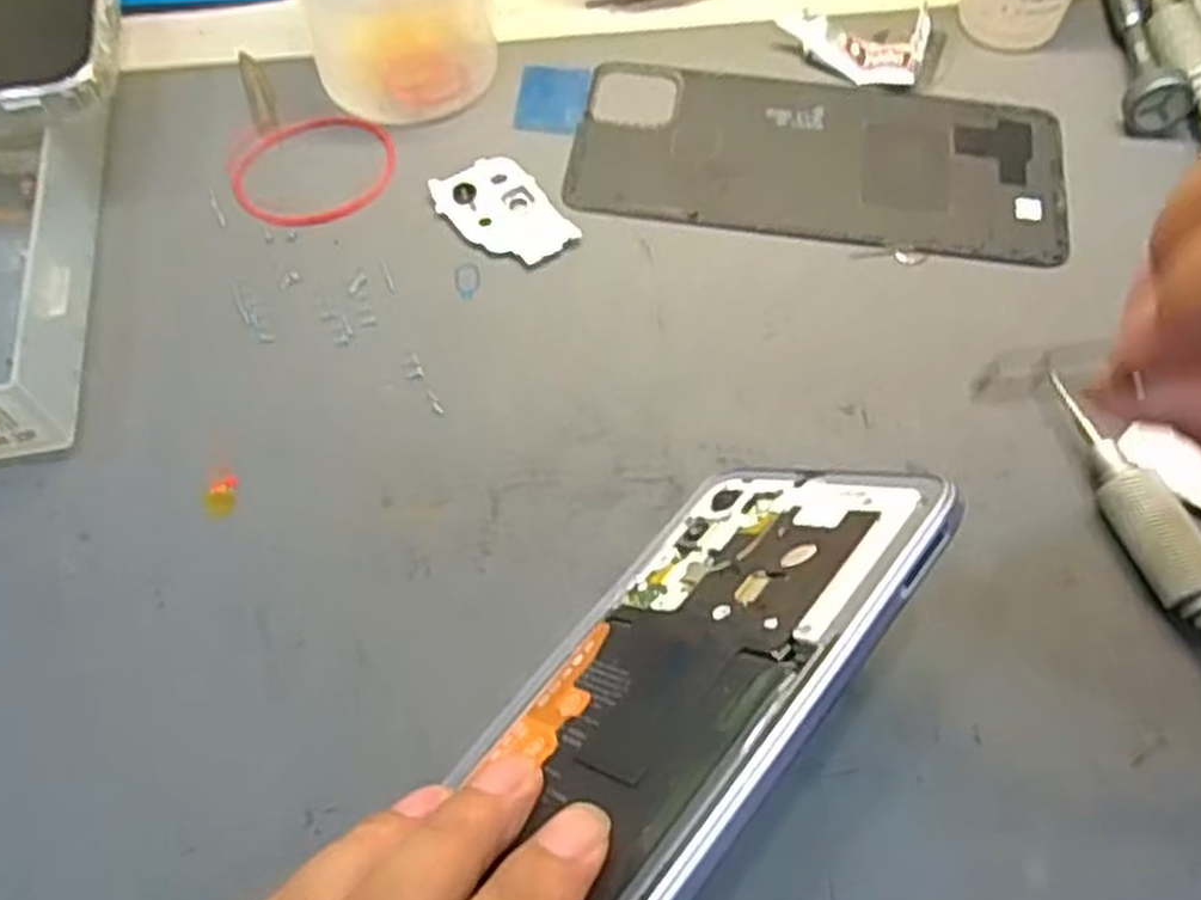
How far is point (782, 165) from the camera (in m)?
0.30
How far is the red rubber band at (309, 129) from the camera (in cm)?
30.6
